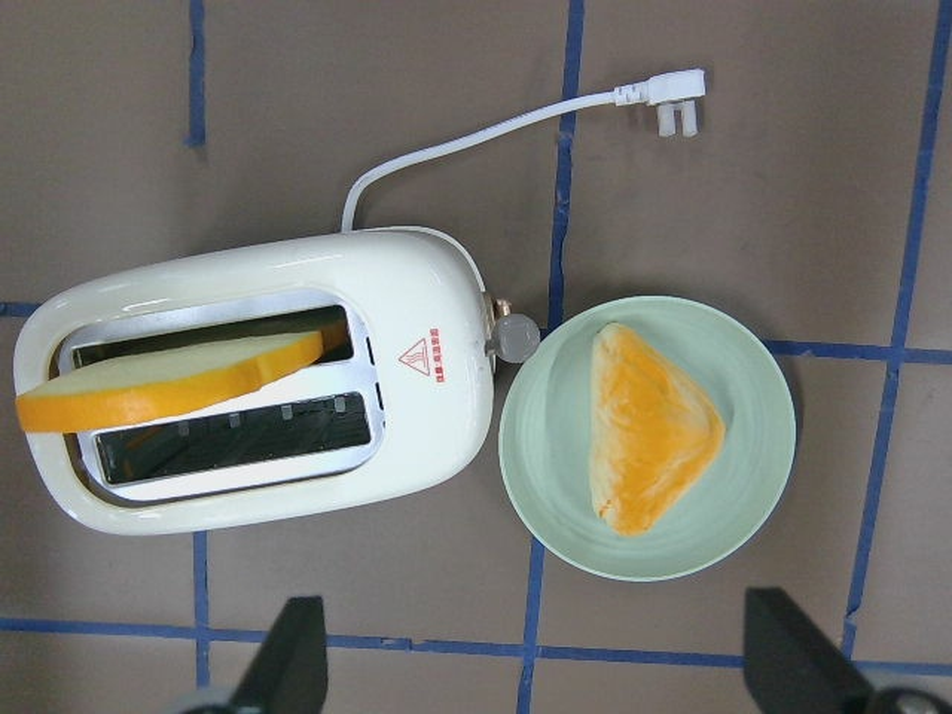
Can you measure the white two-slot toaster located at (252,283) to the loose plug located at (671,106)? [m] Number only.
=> 0.282
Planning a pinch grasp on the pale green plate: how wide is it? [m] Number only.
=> 0.201
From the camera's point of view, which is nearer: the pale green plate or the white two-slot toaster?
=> white two-slot toaster
